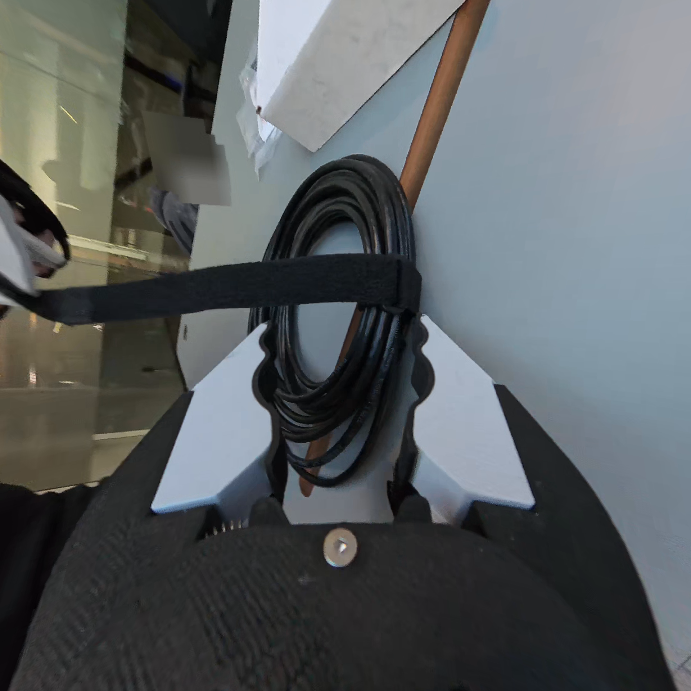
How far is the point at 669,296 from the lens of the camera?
0.282 ft

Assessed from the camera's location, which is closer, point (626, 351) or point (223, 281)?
point (626, 351)

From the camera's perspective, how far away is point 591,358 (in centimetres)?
9.9

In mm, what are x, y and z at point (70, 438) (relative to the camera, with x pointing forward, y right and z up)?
(2316, -2198, -743)

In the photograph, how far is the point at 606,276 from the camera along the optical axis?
0.097 meters

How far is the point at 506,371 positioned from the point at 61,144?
8.283ft

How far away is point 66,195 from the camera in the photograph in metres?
1.732

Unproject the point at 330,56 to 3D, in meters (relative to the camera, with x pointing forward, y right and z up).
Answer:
(0.176, -0.009, 0.176)

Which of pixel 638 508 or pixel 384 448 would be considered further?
pixel 384 448

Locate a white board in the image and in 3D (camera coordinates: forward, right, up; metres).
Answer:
[317, 67], at (0.183, -0.017, 0.176)

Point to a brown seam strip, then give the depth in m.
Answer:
(441, 93), 0.156 m

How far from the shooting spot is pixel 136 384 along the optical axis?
3.626m

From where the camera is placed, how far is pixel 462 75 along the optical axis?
147 mm

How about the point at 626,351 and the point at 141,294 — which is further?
the point at 141,294

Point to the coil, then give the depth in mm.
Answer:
(374, 224), 160 mm

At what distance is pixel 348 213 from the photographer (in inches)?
7.34

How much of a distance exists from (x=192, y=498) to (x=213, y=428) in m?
0.019

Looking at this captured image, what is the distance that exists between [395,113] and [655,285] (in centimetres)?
16.9

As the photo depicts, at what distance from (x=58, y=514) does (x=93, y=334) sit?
7.832ft

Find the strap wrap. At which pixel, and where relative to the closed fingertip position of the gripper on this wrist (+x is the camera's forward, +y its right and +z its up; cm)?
[407, 284], offset (-1.9, 3.0, 1.5)

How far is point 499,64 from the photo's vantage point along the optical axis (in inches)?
5.19

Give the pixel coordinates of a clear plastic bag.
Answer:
[254,123]
